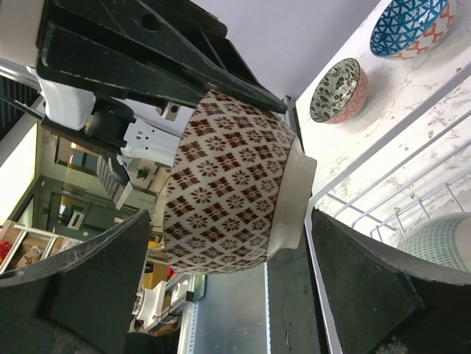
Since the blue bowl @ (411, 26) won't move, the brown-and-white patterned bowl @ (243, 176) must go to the right in the image to meet it.
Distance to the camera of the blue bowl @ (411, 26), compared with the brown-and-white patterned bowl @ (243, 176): farther.
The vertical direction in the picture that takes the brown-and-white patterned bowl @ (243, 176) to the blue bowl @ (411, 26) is up.
